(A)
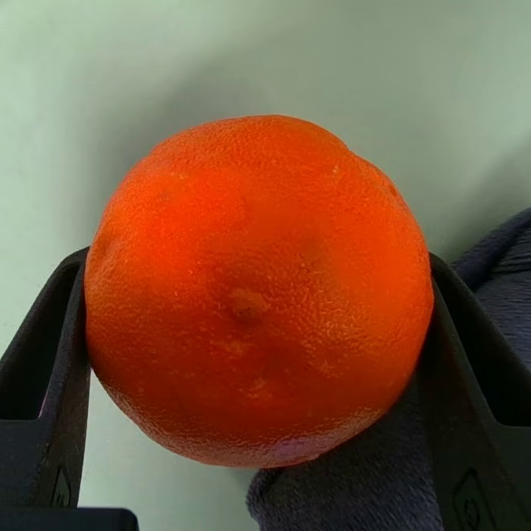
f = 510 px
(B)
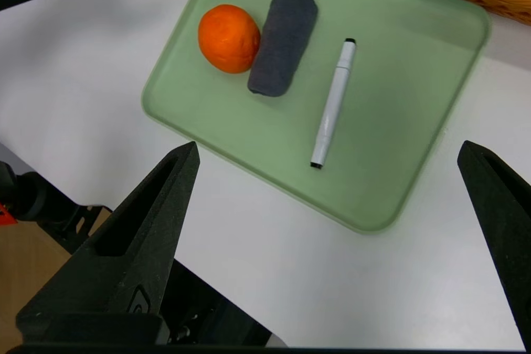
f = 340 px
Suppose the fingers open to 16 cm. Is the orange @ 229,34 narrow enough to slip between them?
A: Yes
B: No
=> A: Yes
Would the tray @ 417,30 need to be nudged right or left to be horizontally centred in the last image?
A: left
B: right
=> A: left
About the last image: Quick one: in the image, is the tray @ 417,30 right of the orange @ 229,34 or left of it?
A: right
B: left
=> A: right
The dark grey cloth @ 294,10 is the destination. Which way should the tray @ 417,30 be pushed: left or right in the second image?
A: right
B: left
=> B: left
